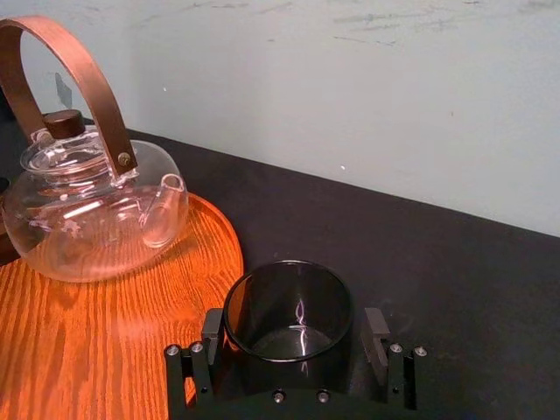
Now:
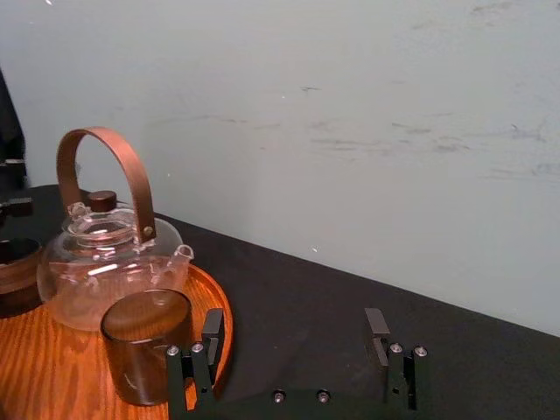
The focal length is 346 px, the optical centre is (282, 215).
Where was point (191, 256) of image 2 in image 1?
[180, 188]
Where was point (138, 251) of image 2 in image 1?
[117, 185]
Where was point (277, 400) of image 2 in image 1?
on the gripper
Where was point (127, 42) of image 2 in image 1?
out of view
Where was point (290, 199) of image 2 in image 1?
[310, 107]
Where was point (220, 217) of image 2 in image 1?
[228, 136]
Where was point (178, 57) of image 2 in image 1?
out of view
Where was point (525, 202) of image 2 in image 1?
out of view
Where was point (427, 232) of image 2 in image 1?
[495, 137]
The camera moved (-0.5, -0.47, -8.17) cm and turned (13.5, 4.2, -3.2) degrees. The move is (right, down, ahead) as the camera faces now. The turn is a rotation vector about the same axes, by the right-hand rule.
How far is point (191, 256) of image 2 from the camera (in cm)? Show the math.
Match in image 1: (180, 188)
Lens distortion: small
With the camera's turn undone = (180, 188) rotated by (-13.5, -4.2, 3.2) degrees = (150, 264)
Shift in x = 150 - 191 = -41 px
Pixels from centre = 150 - 282 = -132 px
Depth = (focal length · move right - pixels from centre · move ahead) / shift = (346 · (-0.5) - (-132) · (-8.17)) / (-41) = (-173 - 1078.44) / (-41) = -1251.44 / (-41) = 30.5 cm
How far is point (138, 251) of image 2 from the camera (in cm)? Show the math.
Match in image 1: (117, 185)
Lens distortion: small
With the camera's turn undone = (117, 185) rotated by (-13.5, -4.2, 3.2) degrees = (84, 257)
Shift in x = 84 - 138 = -54 px
Pixels from centre = 84 - 282 = -198 px
Depth = (focal length · move right - pixels from centre · move ahead) / shift = (346 · (-0.5) - (-198) · (-8.17)) / (-54) = (-173 - 1617.66) / (-54) = -1790.66 / (-54) = 33.2 cm
